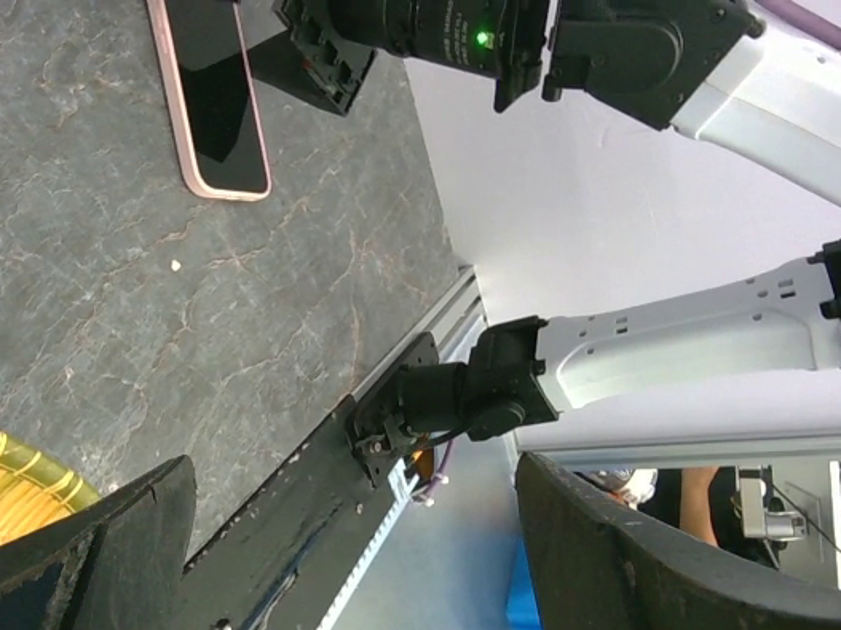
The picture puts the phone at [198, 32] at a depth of 39.0cm.
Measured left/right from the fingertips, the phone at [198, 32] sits 10.0cm to the left.
